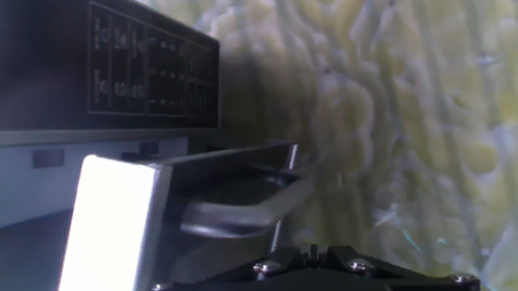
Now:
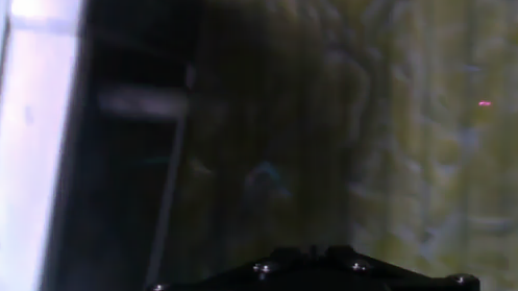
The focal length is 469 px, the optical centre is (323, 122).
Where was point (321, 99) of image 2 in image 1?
[326, 128]
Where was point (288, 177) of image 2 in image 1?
[308, 217]
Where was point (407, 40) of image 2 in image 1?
[403, 46]
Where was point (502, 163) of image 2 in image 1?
out of view
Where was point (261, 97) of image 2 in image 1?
[265, 139]
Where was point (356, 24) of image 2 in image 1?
[346, 43]
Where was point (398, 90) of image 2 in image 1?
[406, 101]
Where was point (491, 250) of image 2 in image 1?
out of view
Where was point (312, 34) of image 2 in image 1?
[302, 65]
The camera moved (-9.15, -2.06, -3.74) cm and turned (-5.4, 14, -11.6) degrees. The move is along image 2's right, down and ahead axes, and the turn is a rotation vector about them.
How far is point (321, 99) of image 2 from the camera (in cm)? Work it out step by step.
In image 1: (326, 128)
Lens distortion: small
With the camera's turn undone = (326, 128) rotated by (5.4, -14, 11.6) degrees = (213, 72)
Shift in x = 213 − 321 = -108 px
Pixels from centre = 213 − 323 = -110 px
Depth = (focal length × move right − pixels from centre × move ahead) ÷ shift = (469 × (-9.15) − (-110) × (-3.74)) ÷ (-108) = (-4291.35 − 411.4) ÷ (-108) = -4702.75 ÷ (-108) = 43.5 cm
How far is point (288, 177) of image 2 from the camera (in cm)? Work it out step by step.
In image 1: (308, 217)
Lens distortion: small
With the camera's turn undone = (308, 217) rotated by (5.4, -14, 11.6) degrees = (177, 158)
Shift in x = 177 − 288 = -111 px
Pixels from centre = 177 − 323 = -146 px
Depth = (focal length × move right − pixels from centre × move ahead) ÷ shift = (469 × (-9.15) − (-146) × (-3.74)) ÷ (-111) = (-4291.35 − 546.04) ÷ (-111) = -4837.39 ÷ (-111) = 43.6 cm
